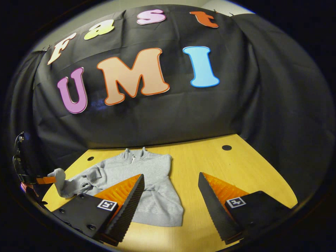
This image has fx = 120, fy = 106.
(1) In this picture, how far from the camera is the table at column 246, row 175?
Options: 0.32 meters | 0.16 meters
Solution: 0.32 meters
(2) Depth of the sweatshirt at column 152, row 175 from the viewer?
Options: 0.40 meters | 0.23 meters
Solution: 0.40 meters
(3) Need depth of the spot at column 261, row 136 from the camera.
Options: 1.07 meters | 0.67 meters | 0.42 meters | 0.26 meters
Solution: 0.67 meters
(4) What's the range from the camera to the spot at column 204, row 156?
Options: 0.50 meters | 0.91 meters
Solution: 0.50 meters
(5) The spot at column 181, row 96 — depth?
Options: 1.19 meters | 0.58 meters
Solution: 0.58 meters
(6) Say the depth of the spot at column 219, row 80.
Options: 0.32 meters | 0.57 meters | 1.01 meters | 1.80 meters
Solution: 0.57 meters
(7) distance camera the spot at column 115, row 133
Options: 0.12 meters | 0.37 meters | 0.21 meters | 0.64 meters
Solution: 0.64 meters
